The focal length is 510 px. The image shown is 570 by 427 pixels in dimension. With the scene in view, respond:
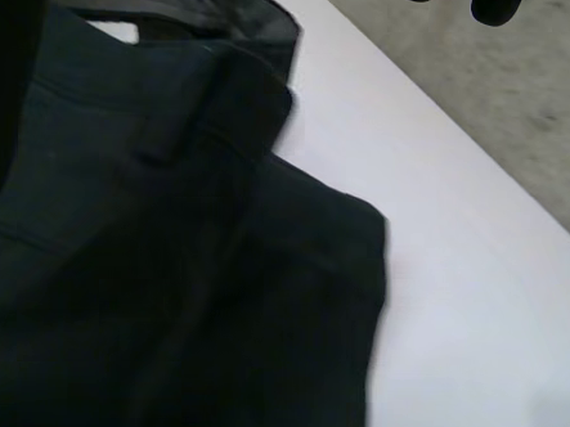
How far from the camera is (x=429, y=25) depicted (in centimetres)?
62.4

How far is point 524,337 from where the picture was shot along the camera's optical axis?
401 millimetres

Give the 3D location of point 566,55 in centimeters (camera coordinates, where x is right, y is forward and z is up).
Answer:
(29.9, 53.8, 16.8)

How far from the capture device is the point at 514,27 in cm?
56.3

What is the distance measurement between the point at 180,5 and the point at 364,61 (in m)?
0.369

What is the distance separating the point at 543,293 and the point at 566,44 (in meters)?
0.269

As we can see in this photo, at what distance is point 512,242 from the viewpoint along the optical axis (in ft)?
1.665

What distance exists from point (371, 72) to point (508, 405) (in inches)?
16.00

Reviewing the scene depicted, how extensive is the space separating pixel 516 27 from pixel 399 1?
5.97 inches

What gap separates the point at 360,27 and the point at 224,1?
42.1cm

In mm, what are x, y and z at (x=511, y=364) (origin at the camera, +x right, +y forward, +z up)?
(158, 370, -105)

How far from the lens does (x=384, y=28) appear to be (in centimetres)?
66.3

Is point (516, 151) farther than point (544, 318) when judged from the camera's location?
Yes

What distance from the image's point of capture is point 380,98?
590 mm

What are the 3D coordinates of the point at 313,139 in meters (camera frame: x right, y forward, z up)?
(0.027, 0.495, 0.073)

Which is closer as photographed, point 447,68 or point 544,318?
point 544,318

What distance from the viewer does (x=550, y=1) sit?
0.535 m

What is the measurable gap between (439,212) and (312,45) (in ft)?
0.833

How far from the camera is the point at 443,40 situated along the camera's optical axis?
61.7cm

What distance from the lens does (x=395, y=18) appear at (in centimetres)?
64.9
